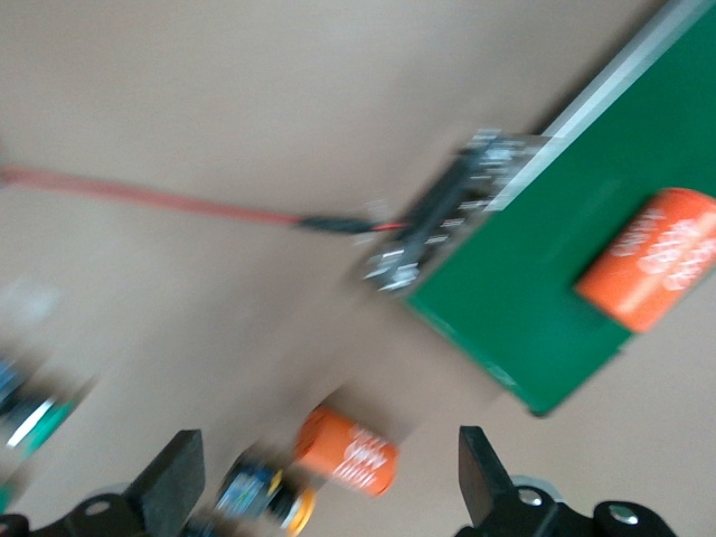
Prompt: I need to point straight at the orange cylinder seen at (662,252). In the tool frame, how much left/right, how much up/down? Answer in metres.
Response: right by 0.20; up by 0.07

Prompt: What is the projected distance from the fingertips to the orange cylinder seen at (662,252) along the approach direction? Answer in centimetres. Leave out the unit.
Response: 11

